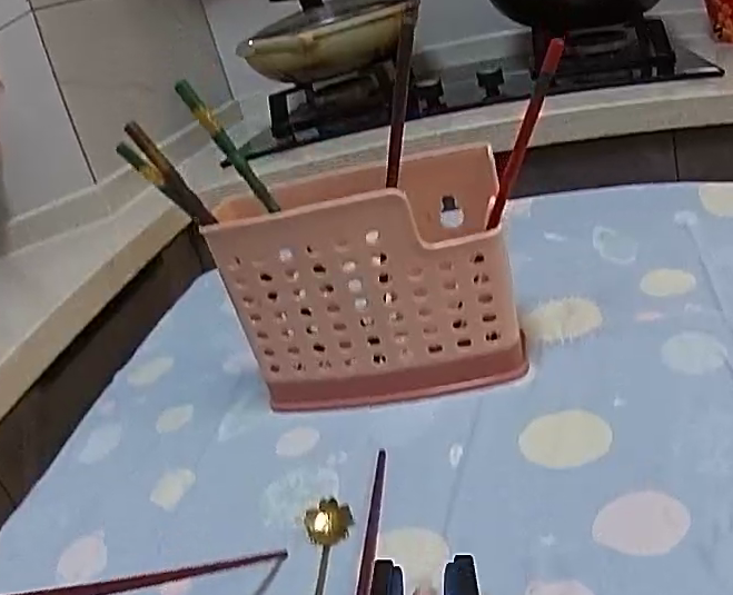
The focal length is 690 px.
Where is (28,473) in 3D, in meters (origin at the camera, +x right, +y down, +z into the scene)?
(-0.344, 0.163, 0.619)

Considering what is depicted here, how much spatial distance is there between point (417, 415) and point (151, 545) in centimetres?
18.9

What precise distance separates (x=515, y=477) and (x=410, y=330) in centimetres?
12.2

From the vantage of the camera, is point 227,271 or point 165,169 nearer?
point 165,169

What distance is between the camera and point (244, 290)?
0.45m

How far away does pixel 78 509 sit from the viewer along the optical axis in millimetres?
448

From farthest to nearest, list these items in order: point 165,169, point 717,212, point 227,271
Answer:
1. point 717,212
2. point 227,271
3. point 165,169

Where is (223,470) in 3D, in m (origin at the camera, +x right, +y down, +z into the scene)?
(-0.096, 0.112, 0.440)

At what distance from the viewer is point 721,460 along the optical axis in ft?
1.06

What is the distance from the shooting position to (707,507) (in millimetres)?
298

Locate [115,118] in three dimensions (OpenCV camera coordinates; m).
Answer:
(-0.416, -0.307, 1.070)

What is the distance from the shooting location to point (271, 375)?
1.579 feet

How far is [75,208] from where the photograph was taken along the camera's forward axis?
3.333 ft

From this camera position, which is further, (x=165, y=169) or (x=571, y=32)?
(x=571, y=32)

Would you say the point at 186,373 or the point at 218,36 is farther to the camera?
the point at 218,36

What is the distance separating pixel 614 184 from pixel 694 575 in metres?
0.67

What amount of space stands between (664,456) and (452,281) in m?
0.17

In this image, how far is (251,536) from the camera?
37.6 centimetres

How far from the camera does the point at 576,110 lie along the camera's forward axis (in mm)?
816

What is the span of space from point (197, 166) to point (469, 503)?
0.94m

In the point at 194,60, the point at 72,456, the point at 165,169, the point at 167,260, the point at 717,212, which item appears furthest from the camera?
the point at 194,60

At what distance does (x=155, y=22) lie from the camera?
1215 mm

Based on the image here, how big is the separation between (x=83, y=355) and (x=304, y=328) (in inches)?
15.38
